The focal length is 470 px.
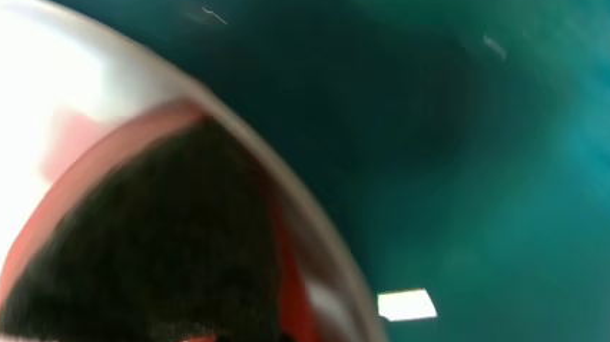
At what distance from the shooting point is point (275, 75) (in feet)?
0.32

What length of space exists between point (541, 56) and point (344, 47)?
0.04 m

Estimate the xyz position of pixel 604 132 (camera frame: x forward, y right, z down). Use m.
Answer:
(0.095, 0.057, -0.007)

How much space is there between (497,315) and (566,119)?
45mm

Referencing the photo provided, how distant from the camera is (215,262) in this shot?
0.09 m

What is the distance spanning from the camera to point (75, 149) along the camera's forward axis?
4.18 inches

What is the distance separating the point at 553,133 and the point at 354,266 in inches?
1.91

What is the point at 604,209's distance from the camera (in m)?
0.10

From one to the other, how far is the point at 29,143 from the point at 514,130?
0.355 feet

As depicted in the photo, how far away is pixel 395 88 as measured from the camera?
9.5 centimetres

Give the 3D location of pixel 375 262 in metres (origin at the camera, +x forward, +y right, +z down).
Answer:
(0.107, 0.016, 0.021)

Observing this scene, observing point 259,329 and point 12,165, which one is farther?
point 12,165

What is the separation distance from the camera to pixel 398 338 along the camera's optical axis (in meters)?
0.11

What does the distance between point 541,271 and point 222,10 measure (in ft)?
0.29

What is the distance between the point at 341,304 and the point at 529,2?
7.3cm

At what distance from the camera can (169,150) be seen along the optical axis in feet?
0.32

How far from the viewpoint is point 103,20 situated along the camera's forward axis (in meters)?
0.10

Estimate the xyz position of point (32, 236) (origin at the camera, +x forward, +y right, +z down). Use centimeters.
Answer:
(10.9, -6.8, 1.6)

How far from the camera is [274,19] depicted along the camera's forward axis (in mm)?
93

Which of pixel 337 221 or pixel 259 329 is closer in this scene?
pixel 259 329
